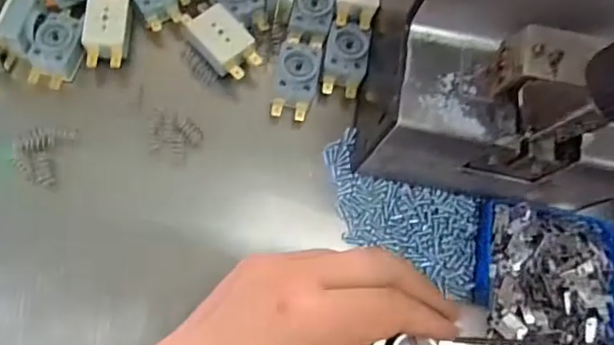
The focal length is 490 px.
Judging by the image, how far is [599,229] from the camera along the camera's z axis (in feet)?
1.024

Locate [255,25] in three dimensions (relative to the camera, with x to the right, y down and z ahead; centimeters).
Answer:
(-3.6, -9.8, 32.3)

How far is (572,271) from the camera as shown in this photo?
0.975 ft

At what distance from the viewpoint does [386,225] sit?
300 millimetres

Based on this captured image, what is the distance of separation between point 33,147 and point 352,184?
0.193m

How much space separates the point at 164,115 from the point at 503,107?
0.607 ft

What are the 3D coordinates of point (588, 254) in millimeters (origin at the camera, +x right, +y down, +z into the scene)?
(149, 45, 301)

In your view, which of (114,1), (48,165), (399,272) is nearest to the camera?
(399,272)

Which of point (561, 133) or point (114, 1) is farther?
point (114, 1)

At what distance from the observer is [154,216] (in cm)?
43.7

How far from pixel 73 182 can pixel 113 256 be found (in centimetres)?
7.8

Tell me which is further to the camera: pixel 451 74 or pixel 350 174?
pixel 350 174

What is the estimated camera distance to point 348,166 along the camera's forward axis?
306 mm

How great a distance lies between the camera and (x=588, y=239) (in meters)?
0.307

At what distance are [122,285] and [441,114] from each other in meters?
0.334

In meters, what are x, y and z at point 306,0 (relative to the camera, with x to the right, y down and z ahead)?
(-0.003, -0.112, 0.322)

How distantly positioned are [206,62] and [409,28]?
0.126 meters

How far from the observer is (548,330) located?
28.9 centimetres

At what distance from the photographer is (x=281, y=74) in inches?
11.91

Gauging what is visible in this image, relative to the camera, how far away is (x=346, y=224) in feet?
0.973

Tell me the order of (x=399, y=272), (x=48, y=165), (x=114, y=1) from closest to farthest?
(x=399, y=272) → (x=48, y=165) → (x=114, y=1)

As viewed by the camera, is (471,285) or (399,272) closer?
(399,272)

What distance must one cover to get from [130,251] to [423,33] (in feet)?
1.040
